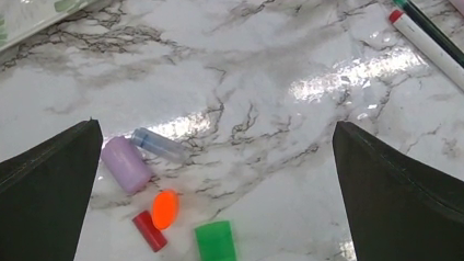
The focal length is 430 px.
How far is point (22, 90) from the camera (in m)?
0.345
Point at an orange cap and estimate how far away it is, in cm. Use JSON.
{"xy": [164, 210], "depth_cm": 31.1}
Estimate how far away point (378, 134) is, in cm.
34.5
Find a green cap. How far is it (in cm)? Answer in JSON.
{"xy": [213, 237], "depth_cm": 31.4}
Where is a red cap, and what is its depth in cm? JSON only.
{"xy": [152, 236], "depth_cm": 31.7}
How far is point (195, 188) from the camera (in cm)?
33.3
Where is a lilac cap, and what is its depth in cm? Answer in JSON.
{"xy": [120, 157], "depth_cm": 31.9}
